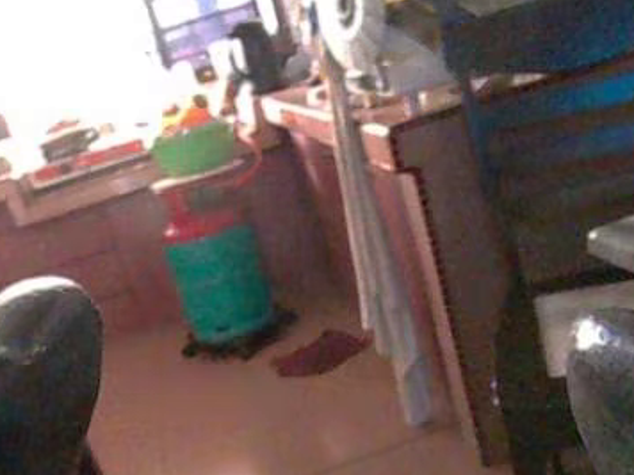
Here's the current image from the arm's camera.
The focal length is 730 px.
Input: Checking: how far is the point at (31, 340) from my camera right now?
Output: About 8.1cm
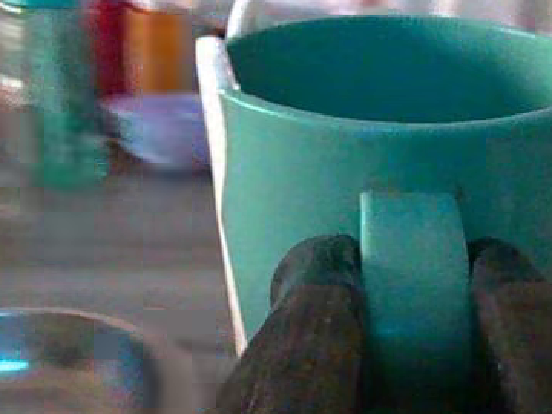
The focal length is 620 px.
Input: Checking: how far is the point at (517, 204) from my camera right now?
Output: About 10.3cm
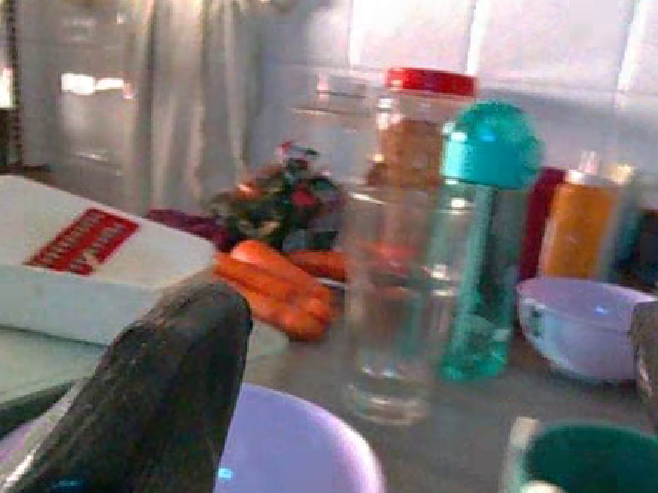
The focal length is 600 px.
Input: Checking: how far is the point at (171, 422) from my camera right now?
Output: About 6.8cm
